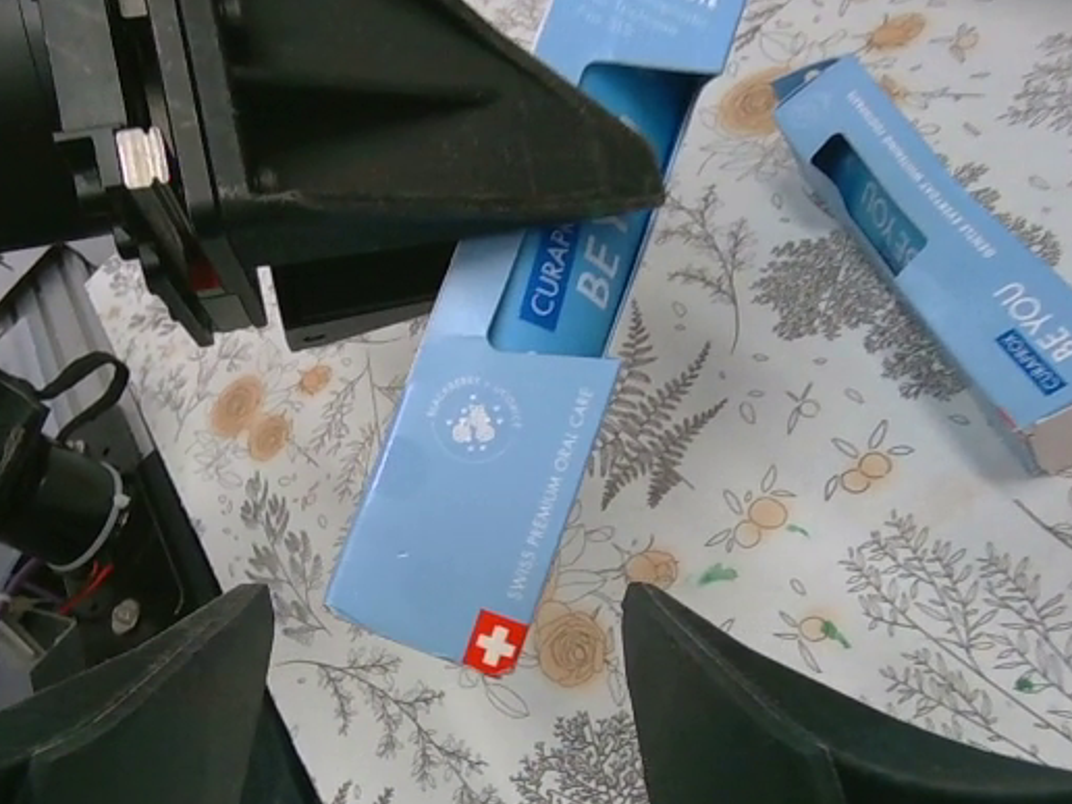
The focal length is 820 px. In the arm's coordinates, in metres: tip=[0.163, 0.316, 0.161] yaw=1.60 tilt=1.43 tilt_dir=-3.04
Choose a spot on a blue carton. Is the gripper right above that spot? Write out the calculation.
Blue carton: at (1025, 339)
Going straight down, the gripper lands at: (444, 604)
Gap right in the image ≈ 0.121 m
Gap up in the image ≈ 0.091 m
Image right, in the arm's axes = (cos(yaw), sin(yaw)) = (cos(1.60), sin(1.60)) = (-0.029, 1.000)
Image up, in the arm's axes = (-sin(yaw), cos(yaw)) = (-1.000, -0.029)
Move = gap right × image right + gap up × image up = 0.121 × (-0.029, 1.000) + 0.091 × (-1.000, -0.029) = (-0.095, 0.118) m
Target = tip + move = (0.163, 0.316) + (-0.095, 0.118) = (0.068, 0.434) m
Distance to move = √((-0.095)² + 0.118²) = 0.151 m
Lined up (within 0.02 m)? 0.151 ≥ 0.02, so no
